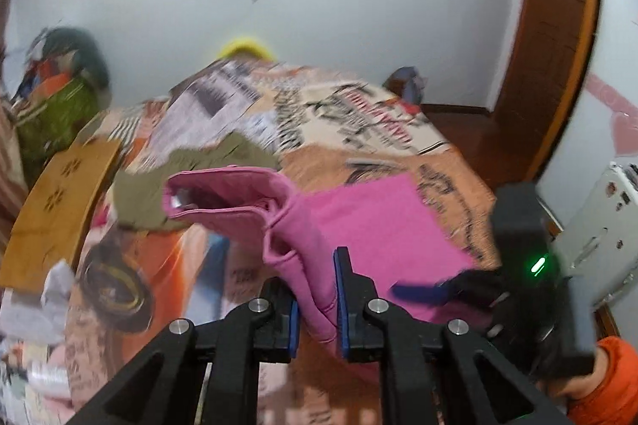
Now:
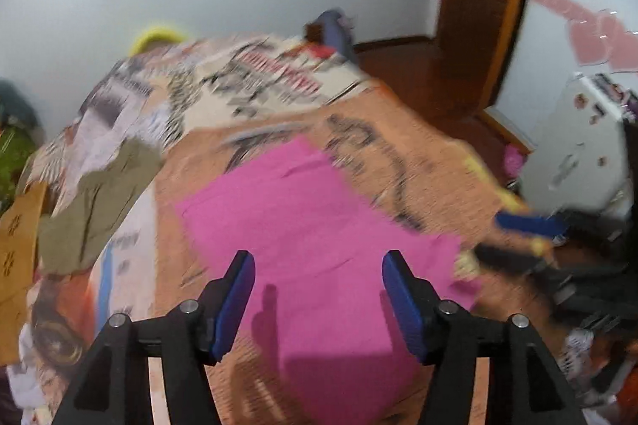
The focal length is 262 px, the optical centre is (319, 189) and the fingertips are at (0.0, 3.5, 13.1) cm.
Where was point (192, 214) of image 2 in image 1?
[316, 211]
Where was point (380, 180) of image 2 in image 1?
[455, 220]
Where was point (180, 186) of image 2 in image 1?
[304, 186]
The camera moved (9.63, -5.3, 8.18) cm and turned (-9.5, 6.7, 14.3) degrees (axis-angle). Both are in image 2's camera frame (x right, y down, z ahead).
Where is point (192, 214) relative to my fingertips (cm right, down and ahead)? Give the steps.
In image 1: (316, 211)
Lens distortion: too large to triangulate
Depth ≈ 25.1 cm
Right of the camera ≈ -13.3 cm
Down from the camera ≈ 2.5 cm
Offset = (right, down, depth) - fingertips = (-13.3, 2.5, 25.1) - (0.0, 3.5, 13.1) = (-13.3, -1.0, 12.0) cm
Would the fingertips close on that exact spot? no
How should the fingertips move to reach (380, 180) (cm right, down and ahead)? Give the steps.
In image 1: (455, 220)
Lens distortion: too large to triangulate
Depth ≈ 31.9 cm
Right of the camera ≈ 7.7 cm
Down from the camera ≈ -1.2 cm
Offset = (right, down, depth) - fingertips = (7.7, -1.2, 31.9) - (0.0, 3.5, 13.1) = (7.7, -4.7, 18.8) cm
Would the fingertips close on that exact spot? no
